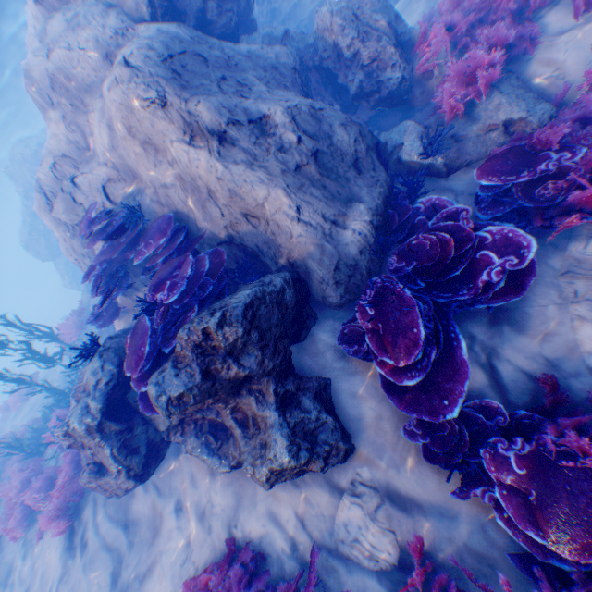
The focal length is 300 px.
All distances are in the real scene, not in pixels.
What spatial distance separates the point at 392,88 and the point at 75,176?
7.29 metres

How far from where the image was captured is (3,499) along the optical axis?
11180mm

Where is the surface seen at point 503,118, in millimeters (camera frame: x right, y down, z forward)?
(3489, -2976, 4973)

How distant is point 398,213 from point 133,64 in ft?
16.3

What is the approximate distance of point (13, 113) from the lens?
85.8ft

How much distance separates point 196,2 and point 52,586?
12.8 m

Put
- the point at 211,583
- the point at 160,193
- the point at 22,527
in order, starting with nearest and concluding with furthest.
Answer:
the point at 211,583 < the point at 160,193 < the point at 22,527

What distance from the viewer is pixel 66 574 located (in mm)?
6105

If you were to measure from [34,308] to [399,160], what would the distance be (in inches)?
2930

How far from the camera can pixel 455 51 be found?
582cm

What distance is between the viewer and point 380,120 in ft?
23.4

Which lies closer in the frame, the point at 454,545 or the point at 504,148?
the point at 454,545

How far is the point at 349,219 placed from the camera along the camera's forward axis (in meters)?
4.66

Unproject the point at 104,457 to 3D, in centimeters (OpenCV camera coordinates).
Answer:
(-319, 270, 495)

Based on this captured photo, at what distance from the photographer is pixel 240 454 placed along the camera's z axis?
4188 millimetres

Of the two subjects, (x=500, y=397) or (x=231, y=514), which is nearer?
(x=500, y=397)

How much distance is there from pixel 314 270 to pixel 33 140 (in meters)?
26.5

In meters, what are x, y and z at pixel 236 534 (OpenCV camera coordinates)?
(-0.87, 3.48, 4.32)

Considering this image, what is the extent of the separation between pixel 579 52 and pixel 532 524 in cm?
695

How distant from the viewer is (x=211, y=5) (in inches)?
260

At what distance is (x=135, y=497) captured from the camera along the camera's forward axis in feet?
20.2

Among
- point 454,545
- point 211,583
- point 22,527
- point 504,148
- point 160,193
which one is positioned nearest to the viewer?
point 454,545

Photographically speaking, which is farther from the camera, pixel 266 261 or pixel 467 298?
pixel 266 261
